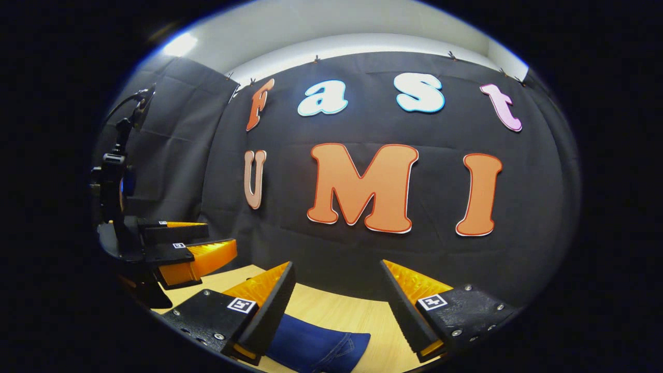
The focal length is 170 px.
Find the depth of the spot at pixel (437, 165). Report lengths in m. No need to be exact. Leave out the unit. 0.45
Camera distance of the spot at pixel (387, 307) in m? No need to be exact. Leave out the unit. 0.49
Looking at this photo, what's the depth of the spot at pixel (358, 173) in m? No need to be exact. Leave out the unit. 0.53
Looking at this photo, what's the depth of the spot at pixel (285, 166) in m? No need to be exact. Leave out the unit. 0.66
